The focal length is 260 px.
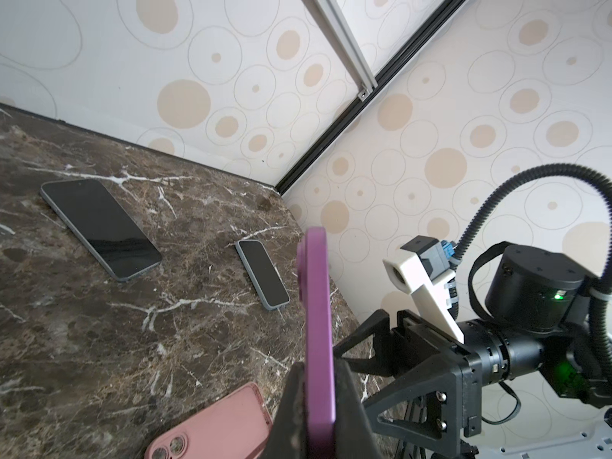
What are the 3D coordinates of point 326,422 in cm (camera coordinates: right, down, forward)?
(0.5, 4.5, 6.5)

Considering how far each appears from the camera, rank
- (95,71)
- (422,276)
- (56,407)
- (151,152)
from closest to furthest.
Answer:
(422,276), (56,407), (95,71), (151,152)

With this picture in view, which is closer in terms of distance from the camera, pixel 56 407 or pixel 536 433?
pixel 56 407

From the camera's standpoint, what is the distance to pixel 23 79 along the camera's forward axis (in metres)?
0.38

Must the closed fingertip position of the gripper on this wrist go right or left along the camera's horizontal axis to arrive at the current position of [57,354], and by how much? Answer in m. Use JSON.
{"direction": "left", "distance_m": 0.235}

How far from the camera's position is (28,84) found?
390mm

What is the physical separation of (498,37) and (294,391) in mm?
876

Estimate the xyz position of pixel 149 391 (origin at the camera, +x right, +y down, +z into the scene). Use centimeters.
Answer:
(-16.6, 16.1, 28.2)

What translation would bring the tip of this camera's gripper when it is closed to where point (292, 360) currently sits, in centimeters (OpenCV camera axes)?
(-2.7, 16.4, 36.1)

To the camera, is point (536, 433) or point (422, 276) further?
point (536, 433)

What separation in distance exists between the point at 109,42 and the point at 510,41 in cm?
83.8

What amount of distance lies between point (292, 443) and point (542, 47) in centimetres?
87.9

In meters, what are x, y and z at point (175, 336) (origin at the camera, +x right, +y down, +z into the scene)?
(-0.166, 0.128, 0.337)

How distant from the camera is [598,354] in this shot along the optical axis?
0.682 ft

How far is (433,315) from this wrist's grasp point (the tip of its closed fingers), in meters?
0.17

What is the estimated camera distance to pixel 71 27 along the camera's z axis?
37.0 centimetres

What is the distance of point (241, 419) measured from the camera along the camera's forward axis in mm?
331

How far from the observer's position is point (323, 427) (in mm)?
64

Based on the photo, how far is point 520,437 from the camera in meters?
0.59

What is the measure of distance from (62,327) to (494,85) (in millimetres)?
904

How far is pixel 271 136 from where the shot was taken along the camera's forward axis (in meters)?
0.73

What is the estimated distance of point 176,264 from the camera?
0.41m

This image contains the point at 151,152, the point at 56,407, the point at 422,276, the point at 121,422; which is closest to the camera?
the point at 422,276

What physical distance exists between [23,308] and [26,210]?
0.381ft

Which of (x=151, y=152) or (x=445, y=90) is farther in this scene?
(x=445, y=90)

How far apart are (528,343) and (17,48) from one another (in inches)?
26.80

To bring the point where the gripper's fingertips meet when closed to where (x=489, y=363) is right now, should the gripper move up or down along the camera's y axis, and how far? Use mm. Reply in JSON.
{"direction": "down", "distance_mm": 58}
